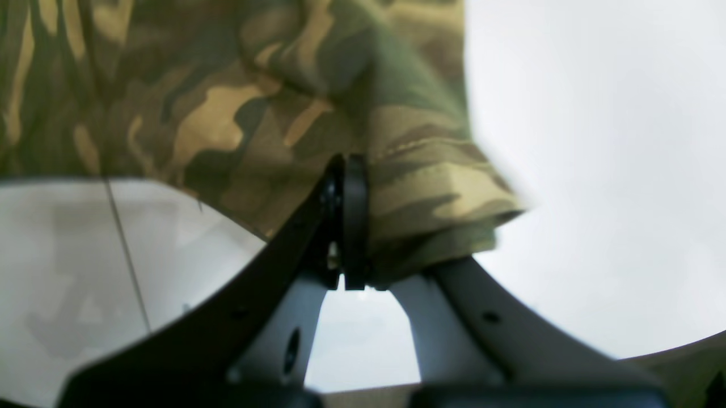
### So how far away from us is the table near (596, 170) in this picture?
15.4 centimeters

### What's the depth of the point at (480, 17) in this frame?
13.2 centimeters

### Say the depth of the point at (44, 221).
13.7 centimeters

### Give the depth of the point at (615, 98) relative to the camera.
14.6 centimeters

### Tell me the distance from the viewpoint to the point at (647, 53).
14.2 centimeters

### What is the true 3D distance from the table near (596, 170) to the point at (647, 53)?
5.7 centimeters

